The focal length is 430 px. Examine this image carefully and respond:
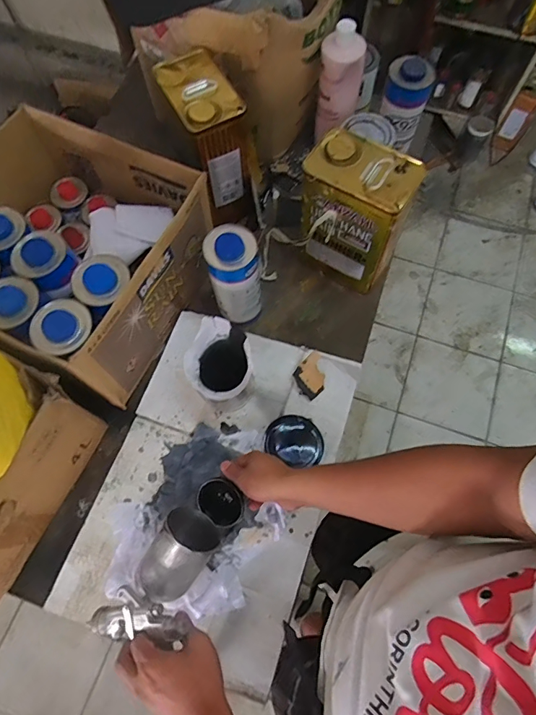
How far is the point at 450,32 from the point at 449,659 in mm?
2173

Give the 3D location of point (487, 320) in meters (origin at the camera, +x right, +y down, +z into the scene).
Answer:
(0.816, -0.138, 1.589)

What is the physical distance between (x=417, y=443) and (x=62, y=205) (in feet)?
4.109

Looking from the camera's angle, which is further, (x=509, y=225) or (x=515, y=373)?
(x=509, y=225)

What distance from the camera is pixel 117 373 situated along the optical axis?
69.4cm

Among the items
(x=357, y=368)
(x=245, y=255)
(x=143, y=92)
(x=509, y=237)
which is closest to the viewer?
(x=245, y=255)

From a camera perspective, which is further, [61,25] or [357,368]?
[61,25]

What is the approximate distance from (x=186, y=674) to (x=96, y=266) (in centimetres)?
51.6

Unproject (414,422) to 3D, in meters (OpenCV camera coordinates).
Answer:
(0.494, 0.221, 1.443)

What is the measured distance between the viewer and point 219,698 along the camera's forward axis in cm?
42.6

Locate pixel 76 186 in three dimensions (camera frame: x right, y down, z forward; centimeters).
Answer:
(-37.4, -33.3, 83.2)

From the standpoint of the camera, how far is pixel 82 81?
1.801 m

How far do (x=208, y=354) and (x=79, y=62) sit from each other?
5.647 feet

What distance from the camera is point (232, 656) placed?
1.997 feet

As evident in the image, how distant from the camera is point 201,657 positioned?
1.502 feet

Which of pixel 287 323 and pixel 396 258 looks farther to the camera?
pixel 396 258

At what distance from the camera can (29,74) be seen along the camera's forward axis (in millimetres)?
1877

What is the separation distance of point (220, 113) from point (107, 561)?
0.729 m

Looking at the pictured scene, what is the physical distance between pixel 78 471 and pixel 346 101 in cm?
84.9

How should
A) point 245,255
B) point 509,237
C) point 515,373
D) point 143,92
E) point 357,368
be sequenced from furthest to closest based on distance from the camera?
point 509,237 > point 515,373 > point 143,92 > point 357,368 > point 245,255

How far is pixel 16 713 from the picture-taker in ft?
3.725

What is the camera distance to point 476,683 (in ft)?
0.891

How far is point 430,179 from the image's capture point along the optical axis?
1.769m
